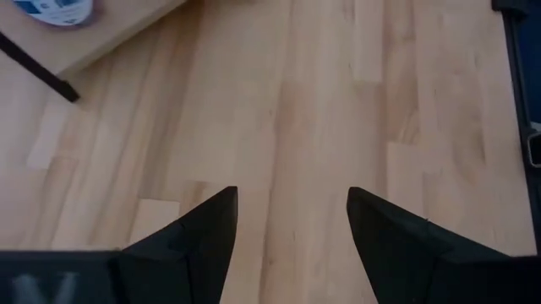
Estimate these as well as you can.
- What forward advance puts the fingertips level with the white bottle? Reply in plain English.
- In the gripper's forward direction, the gap from the tips to the white bottle measures 18.3 centimetres.
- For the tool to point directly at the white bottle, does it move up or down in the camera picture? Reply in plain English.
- From the wrist cam's viewpoint, getting the tool on the white bottle means going up.
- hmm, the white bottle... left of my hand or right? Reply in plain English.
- The lateral correction needed for the white bottle is to the left.
